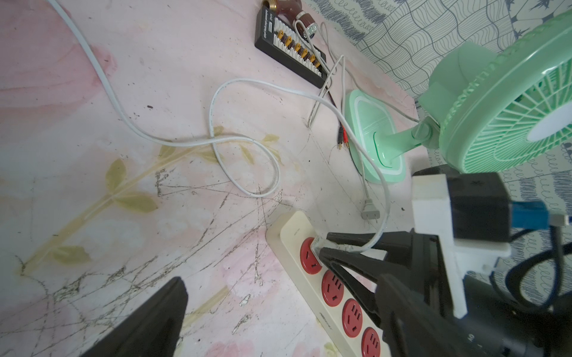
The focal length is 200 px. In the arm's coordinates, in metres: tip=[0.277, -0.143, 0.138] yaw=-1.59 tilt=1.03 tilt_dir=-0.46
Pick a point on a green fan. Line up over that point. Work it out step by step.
Green fan: at (495, 108)
Where the gripper would land: (206, 277)
Error right in the picture ≈ 0.239 m
Error up in the picture ≈ 0.163 m
Picture right, in the arm's axes = (cos(yaw), sin(yaw)) = (cos(-1.59), sin(-1.59)) = (-0.019, -1.000)
Picture up, in the arm's axes = (-sin(yaw), cos(yaw)) = (1.000, -0.019)
Move = error right × picture right + error up × picture up = 0.239 × (-0.019, -1.000) + 0.163 × (1.000, -0.019) = (0.158, -0.242) m
Goal = tip + move = (0.277, -0.143) + (0.158, -0.242) = (0.435, -0.385) m
Length of the move = √(0.158² + (-0.242)²) = 0.289 m
Lined up before the move (within 0.02 m)? 0.289 ≥ 0.02, so no
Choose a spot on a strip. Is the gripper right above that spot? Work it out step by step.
Strip: at (289, 234)
Where the gripper would land: (206, 277)
Error right in the picture ≈ 0.073 m
Error up in the picture ≈ 0.039 m
Picture right, in the arm's axes = (cos(yaw), sin(yaw)) = (cos(-1.59), sin(-1.59)) = (-0.019, -1.000)
Picture up, in the arm's axes = (-sin(yaw), cos(yaw)) = (1.000, -0.019)
Move = error right × picture right + error up × picture up = 0.073 × (-0.019, -1.000) + 0.039 × (1.000, -0.019) = (0.038, -0.074) m
Goal = tip + move = (0.277, -0.143) + (0.038, -0.074) = (0.315, -0.217) m
Length of the move = √(0.038² + (-0.074)²) = 0.083 m
Lined up (within 0.02 m)? 0.083 ≥ 0.02, so no
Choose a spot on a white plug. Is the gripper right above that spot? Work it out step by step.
White plug: at (320, 247)
Where the gripper would land: (206, 277)
Error right in the picture ≈ 0.102 m
Error up in the picture ≈ 0.027 m
Picture right, in the arm's axes = (cos(yaw), sin(yaw)) = (cos(-1.59), sin(-1.59)) = (-0.019, -1.000)
Picture up, in the arm's axes = (-sin(yaw), cos(yaw)) = (1.000, -0.019)
Move = error right × picture right + error up × picture up = 0.102 × (-0.019, -1.000) + 0.027 × (1.000, -0.019) = (0.025, -0.103) m
Goal = tip + move = (0.277, -0.143) + (0.025, -0.103) = (0.302, -0.246) m
Length of the move = √(0.025² + (-0.103)²) = 0.106 m
Lined up (within 0.02 m)? 0.106 ≥ 0.02, so no
